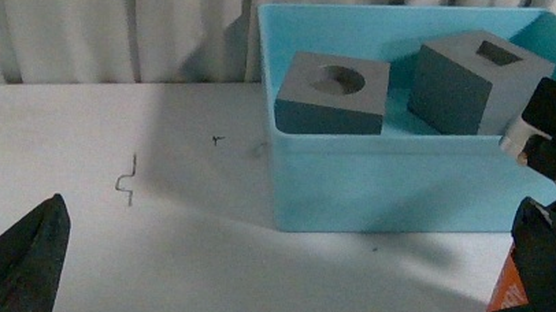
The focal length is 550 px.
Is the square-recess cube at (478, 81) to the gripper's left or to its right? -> right
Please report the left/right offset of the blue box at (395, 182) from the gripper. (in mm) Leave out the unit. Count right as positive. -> 114
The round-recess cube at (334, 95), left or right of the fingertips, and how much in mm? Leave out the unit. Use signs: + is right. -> 79
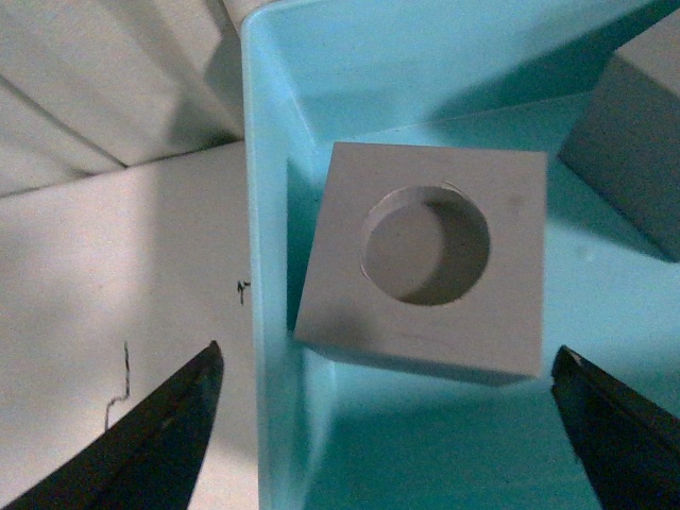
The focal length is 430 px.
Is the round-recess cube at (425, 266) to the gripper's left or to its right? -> right
